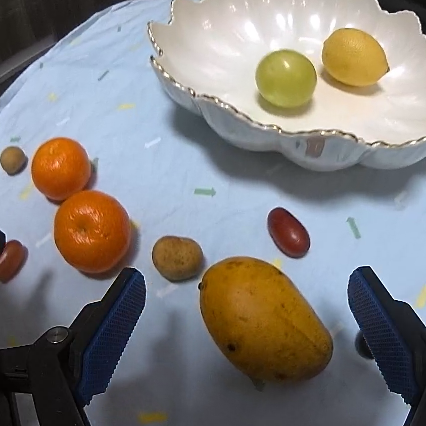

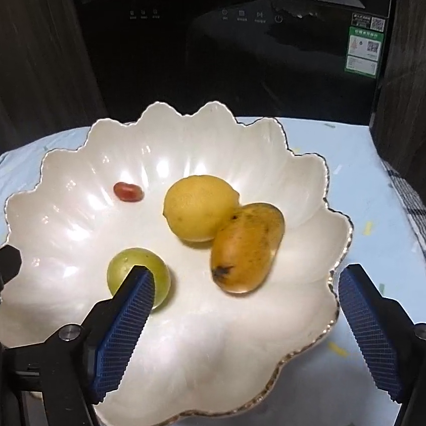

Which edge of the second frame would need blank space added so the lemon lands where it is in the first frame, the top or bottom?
Bottom

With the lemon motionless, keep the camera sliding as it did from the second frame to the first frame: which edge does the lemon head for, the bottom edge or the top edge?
The top edge

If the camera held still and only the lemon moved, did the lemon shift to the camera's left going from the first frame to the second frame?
Yes

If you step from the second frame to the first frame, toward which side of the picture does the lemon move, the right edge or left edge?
Right edge

